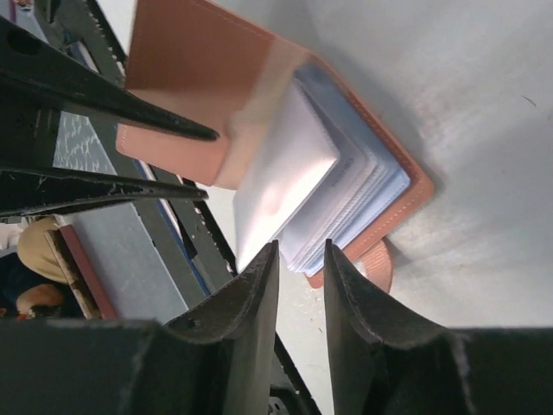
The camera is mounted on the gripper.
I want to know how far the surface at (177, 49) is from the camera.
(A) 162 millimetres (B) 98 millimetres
A
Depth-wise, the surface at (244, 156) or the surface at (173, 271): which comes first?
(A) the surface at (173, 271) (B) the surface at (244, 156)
B
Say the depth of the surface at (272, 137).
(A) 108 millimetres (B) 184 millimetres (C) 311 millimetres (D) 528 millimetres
B
